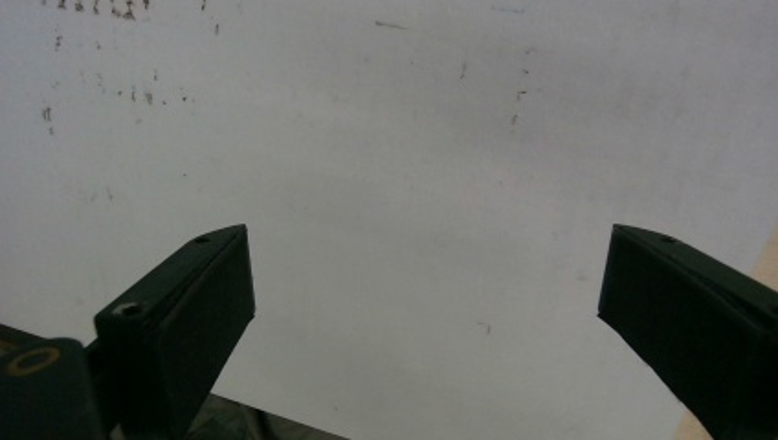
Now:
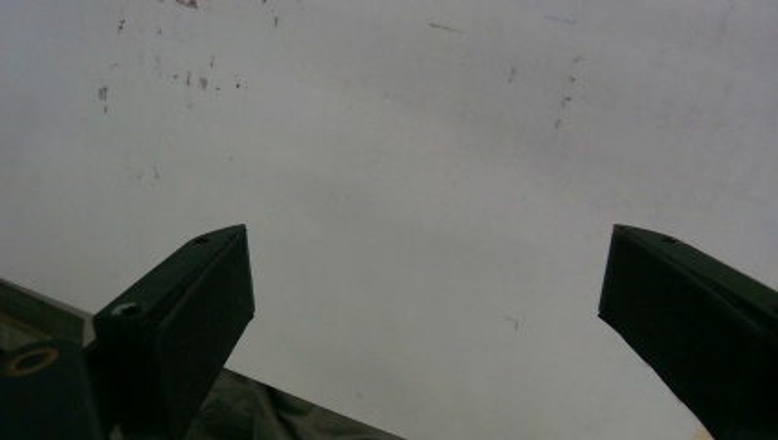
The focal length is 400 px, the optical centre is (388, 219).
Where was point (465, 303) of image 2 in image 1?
[434, 310]
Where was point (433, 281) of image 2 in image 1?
[401, 289]
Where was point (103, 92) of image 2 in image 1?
[47, 113]
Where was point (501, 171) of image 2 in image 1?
[461, 172]
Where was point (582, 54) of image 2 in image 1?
[534, 44]
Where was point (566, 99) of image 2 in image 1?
[521, 93]
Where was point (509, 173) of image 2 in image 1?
[468, 173]
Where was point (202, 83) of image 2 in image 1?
[148, 98]
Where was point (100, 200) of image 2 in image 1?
[55, 225]
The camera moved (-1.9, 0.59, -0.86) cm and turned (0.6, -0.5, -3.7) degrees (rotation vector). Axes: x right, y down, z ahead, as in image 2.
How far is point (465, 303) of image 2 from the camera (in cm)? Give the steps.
Match in image 1: (434, 310)
Lens distortion: small
With the camera's turn undone = (434, 310) rotated by (-0.6, 0.5, 3.7) degrees = (432, 317)
Shift in x = 432 - 465 = -33 px
Pixels from centre = 432 - 388 = 44 px
Depth = (focal length × move right - pixels from centre × move ahead) / shift = (400 × (-1.9) - 44 × (-0.86)) / (-33) = (-760 - (-37.84)) / (-33) = -722.16 / (-33) = 21.9 cm
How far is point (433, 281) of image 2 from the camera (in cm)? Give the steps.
Match in image 1: (401, 289)
Lens distortion: small
With the camera's turn undone = (401, 289) rotated by (-0.6, 0.5, 3.7) degrees = (400, 294)
Shift in x = 400 - 433 = -33 px
Pixels from centre = 400 - 388 = 12 px
Depth = (focal length × move right - pixels from centre × move ahead) / shift = (400 × (-1.9) - 12 × (-0.86)) / (-33) = (-760 - (-10.32)) / (-33) = -749.68 / (-33) = 22.7 cm
